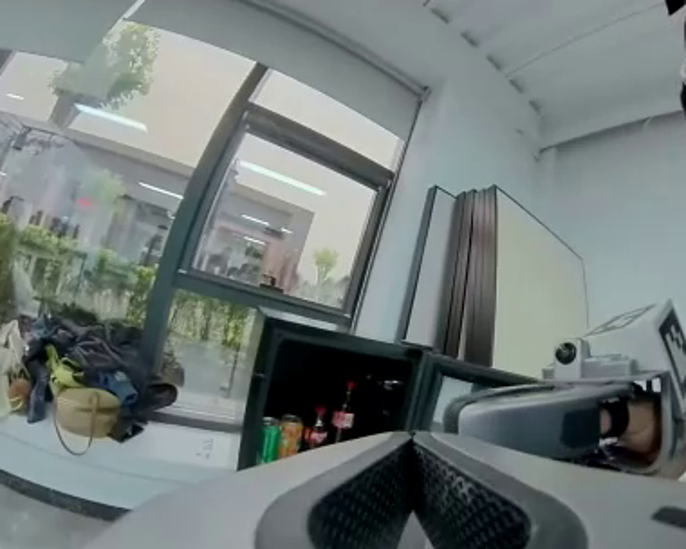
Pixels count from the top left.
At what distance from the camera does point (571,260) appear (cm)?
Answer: 119.2 centimetres.
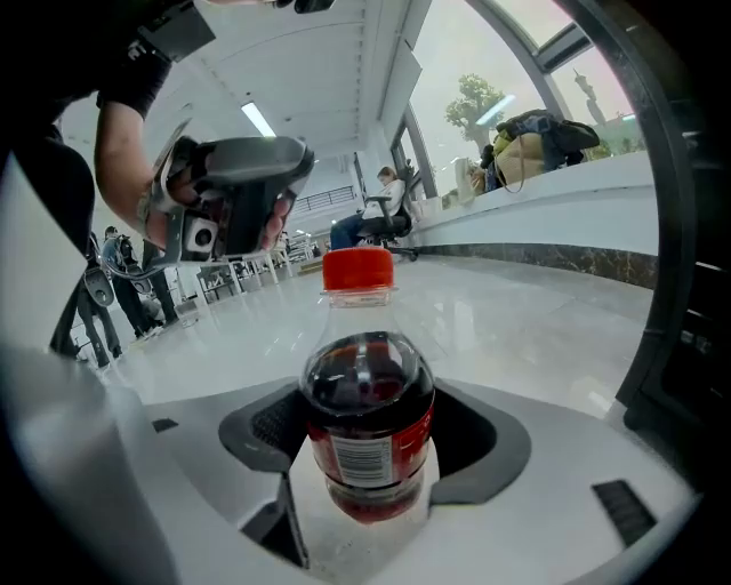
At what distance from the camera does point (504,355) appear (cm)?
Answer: 21.8 centimetres.
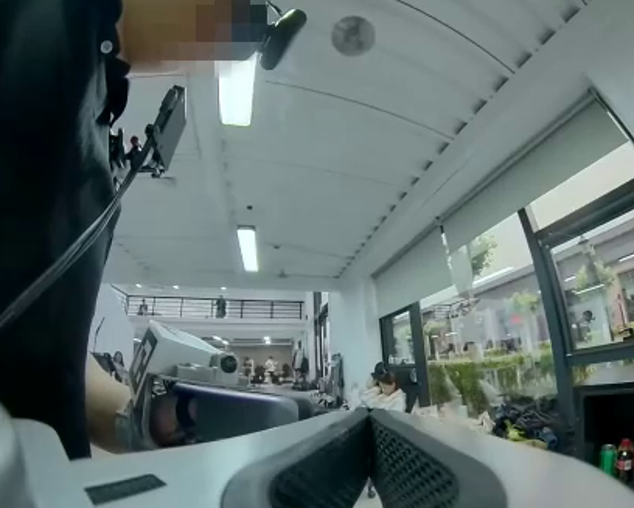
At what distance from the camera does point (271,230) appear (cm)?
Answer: 319.8 centimetres.
